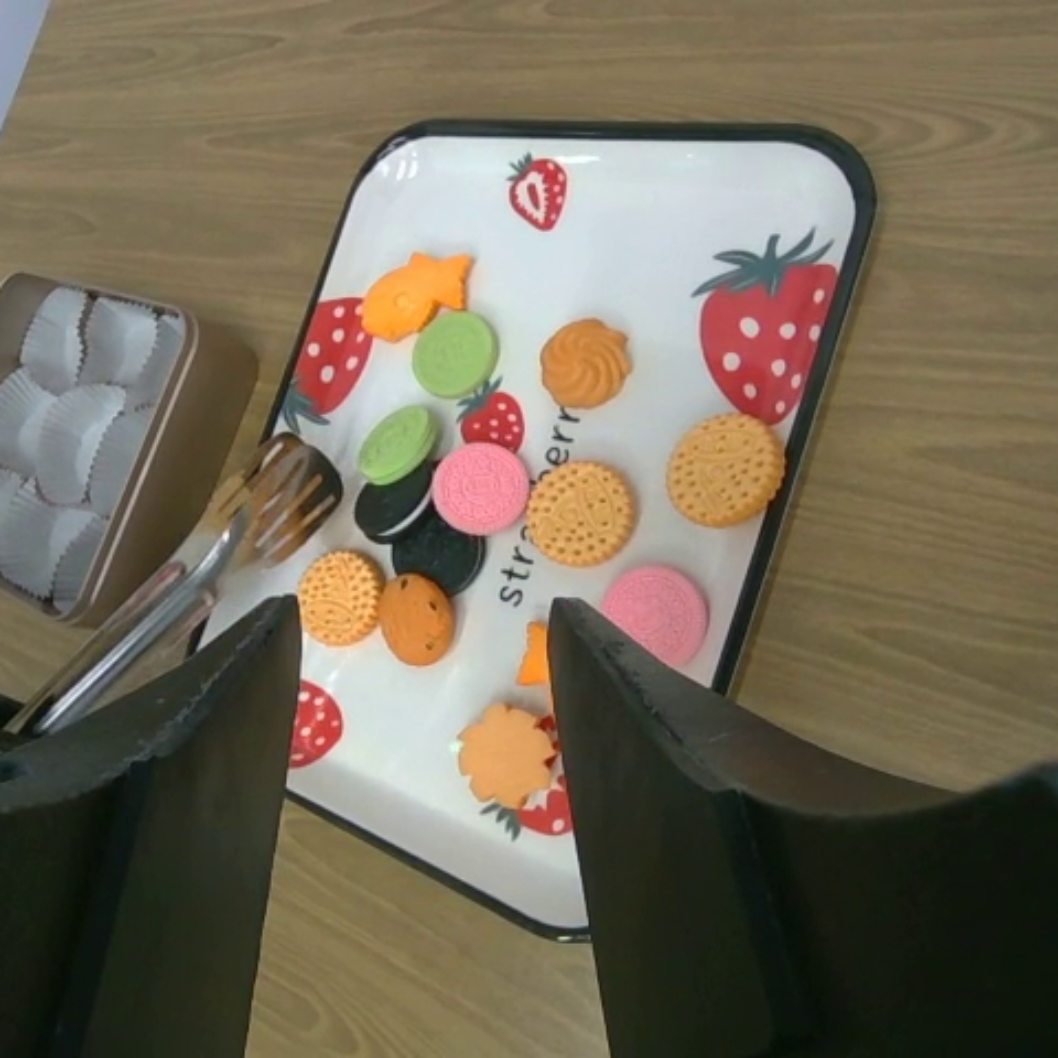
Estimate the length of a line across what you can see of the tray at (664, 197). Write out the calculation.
Actual span ≈ 35.6 cm
Opposite edges: (412, 861), (633, 124)
Apparent span = √((633 − 412)² + (861 − 124)²) = 769 px
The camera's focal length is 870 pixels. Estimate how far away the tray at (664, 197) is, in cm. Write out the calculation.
Distance = focal length × actual span / apparent span = 870 × 35.6 / 769 = 40.3 cm
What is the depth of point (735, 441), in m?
0.34
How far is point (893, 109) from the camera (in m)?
0.36
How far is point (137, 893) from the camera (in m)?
0.07
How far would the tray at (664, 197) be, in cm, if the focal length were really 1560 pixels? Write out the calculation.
Distance = focal length × actual span / apparent span = 1560 × 35.6 / 769 = 72.2 cm
